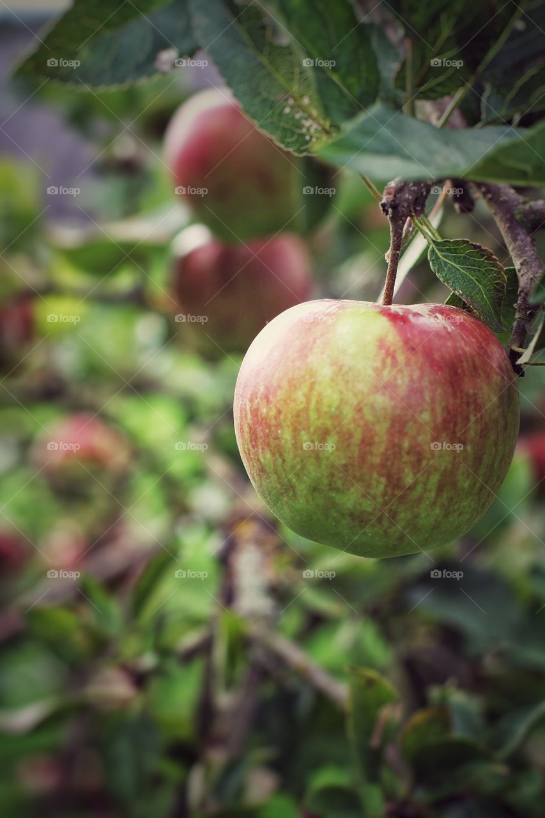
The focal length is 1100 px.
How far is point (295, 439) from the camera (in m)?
0.330
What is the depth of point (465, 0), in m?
0.341
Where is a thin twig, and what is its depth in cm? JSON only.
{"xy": [301, 663], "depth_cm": 54.9}
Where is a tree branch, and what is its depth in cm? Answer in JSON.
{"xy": [519, 257], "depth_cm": 34.0}
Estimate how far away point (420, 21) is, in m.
0.343
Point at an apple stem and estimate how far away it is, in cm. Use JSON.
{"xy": [397, 215], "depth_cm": 33.9}
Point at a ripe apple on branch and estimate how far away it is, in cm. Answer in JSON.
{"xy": [378, 415], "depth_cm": 32.5}
